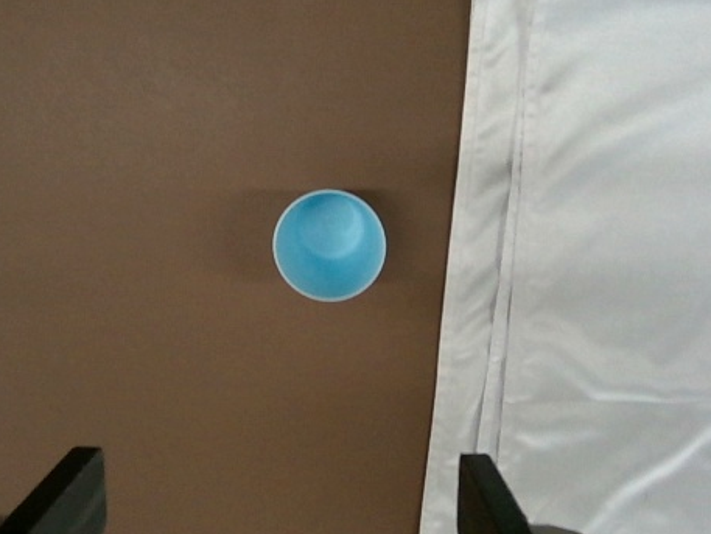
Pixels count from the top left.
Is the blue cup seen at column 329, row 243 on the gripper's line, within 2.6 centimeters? no
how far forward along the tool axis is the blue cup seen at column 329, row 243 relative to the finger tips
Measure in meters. 0.325 meters along the approach axis.
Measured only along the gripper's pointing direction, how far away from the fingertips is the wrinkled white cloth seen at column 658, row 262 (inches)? Roughly 12.9 inches ahead of the tips.
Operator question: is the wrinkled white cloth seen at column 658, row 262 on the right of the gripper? yes
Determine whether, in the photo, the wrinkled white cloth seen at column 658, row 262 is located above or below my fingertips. In the photo, the wrinkled white cloth seen at column 658, row 262 is above the fingertips.
